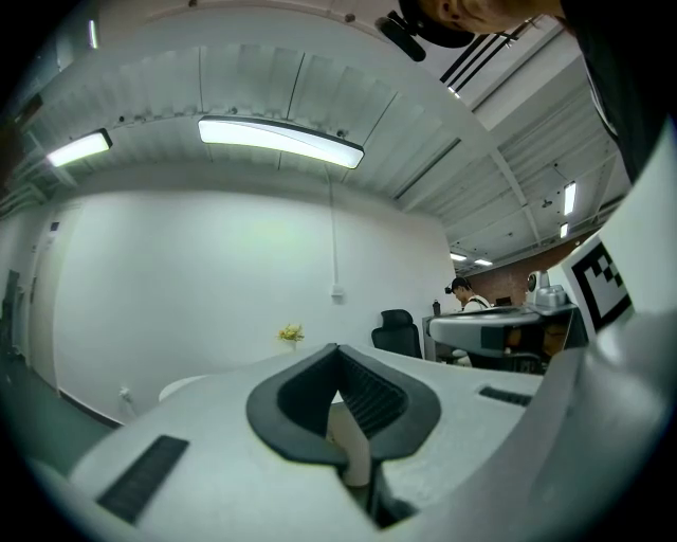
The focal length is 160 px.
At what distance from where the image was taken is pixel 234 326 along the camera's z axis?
3.093ft

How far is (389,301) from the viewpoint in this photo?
4.875 ft

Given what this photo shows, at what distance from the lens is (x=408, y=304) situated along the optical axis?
1.57 metres

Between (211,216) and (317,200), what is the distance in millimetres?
994

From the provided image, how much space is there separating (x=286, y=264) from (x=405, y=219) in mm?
1653

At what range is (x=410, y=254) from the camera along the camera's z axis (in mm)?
1823

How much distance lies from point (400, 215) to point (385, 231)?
17.95 inches

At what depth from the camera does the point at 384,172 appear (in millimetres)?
1645

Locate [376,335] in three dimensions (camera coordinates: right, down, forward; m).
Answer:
(0.297, 0.536, 1.220)

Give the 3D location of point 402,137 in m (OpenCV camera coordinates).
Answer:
(0.605, -1.267, 1.216)

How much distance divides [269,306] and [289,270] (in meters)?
0.31

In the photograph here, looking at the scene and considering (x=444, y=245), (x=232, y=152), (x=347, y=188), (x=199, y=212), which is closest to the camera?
(x=199, y=212)

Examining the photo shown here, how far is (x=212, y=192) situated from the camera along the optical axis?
113.4cm

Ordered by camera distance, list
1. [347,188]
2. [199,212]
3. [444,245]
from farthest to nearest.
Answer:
1. [444,245]
2. [347,188]
3. [199,212]

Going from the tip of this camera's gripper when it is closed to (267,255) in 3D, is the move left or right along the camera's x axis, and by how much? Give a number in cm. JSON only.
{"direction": "left", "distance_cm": 57.0}

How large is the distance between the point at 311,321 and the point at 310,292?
21.9 cm

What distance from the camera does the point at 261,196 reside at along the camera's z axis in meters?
1.31

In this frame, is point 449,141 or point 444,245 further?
point 444,245

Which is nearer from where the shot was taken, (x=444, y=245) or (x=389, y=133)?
(x=389, y=133)

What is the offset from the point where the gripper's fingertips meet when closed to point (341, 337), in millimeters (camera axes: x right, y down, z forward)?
(6, 485, 1090)

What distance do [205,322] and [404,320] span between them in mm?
1559

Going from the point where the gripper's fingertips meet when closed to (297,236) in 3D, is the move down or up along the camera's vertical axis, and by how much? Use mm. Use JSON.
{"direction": "up", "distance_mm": 332}

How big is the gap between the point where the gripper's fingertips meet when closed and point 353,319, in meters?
1.24

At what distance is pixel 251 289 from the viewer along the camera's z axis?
1062mm

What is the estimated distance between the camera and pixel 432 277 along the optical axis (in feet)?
6.10

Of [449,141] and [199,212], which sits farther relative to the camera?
[449,141]

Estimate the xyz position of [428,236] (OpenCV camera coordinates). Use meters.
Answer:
(1.306, -0.473, 2.128)
